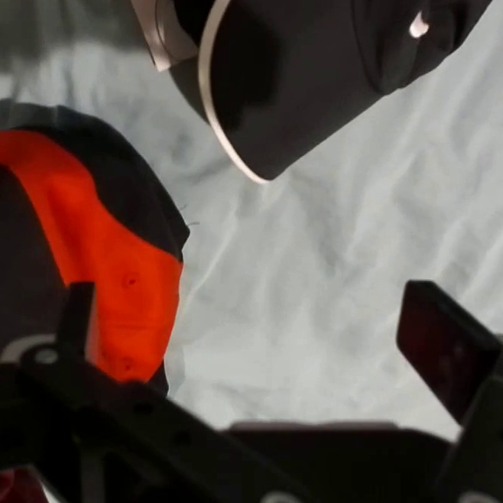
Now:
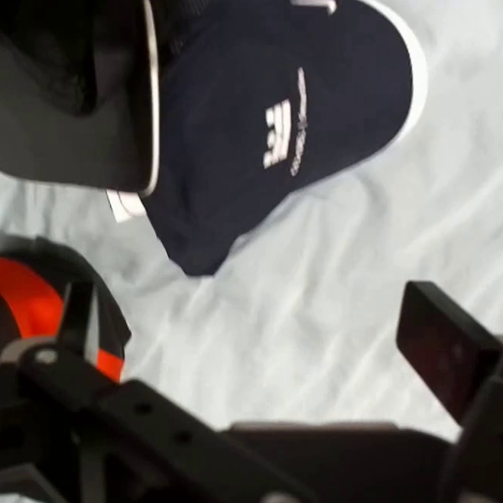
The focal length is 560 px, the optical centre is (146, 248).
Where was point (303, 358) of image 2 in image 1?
[411, 257]
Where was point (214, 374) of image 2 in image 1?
[296, 283]
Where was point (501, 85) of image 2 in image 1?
out of view
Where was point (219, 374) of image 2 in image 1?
[303, 283]
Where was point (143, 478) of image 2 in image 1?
on the gripper
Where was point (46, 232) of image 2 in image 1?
[69, 99]
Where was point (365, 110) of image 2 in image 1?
out of view
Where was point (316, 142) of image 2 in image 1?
out of view
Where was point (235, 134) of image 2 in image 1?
out of view
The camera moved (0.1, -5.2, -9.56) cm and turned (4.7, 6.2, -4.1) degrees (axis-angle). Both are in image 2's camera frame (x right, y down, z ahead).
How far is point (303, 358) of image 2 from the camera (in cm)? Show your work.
Match in image 1: (411, 257)
Lens distortion: small
Without the rotation = (411, 257) rotated by (-4.7, -6.2, 4.1) degrees = (339, 318)
Shift in y = 318 - 358 = -40 px
Pixels from centre = 318 - 248 = 70 px
Depth = (focal length * move down - pixels from centre * move ahead) / shift = (560 * (-5.2) - 70 * (-9.56)) / (-40) = (-2912 - (-669.2)) / (-40) = -2242.8 / (-40) = 56.1 cm
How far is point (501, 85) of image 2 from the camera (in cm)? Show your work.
Match in image 1: out of view, so can't triangulate
Depth ≈ 42.9 cm
